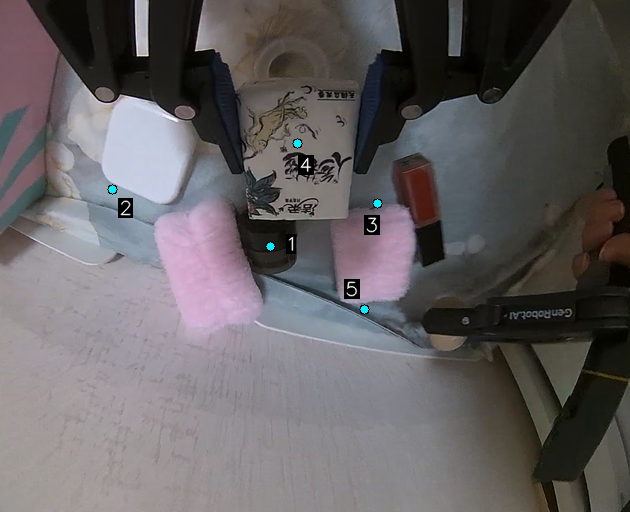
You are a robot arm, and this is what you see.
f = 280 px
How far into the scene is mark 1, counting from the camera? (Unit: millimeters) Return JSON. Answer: {"value_mm": 154}
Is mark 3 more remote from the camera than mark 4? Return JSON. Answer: {"value": true}
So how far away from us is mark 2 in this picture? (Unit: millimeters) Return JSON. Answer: {"value_mm": 149}
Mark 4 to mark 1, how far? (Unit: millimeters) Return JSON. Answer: {"value_mm": 69}
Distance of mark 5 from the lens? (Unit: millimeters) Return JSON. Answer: {"value_mm": 229}
